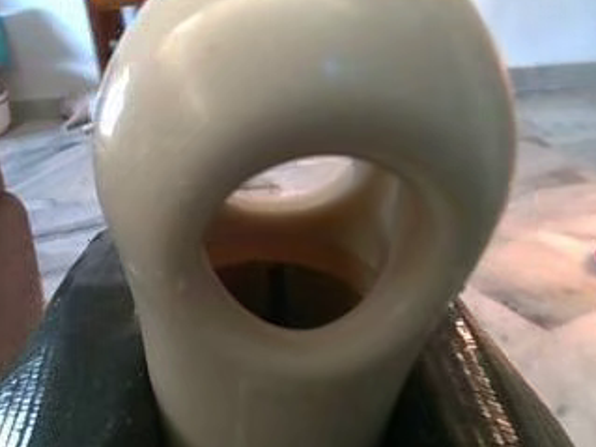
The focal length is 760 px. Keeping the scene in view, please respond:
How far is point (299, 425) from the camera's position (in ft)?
0.199

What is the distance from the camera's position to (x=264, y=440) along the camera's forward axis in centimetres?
6.2

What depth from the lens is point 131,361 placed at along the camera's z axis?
0.064 meters

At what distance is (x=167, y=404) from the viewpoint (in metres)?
0.062

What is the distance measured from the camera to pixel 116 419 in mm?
60

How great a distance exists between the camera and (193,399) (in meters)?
0.061
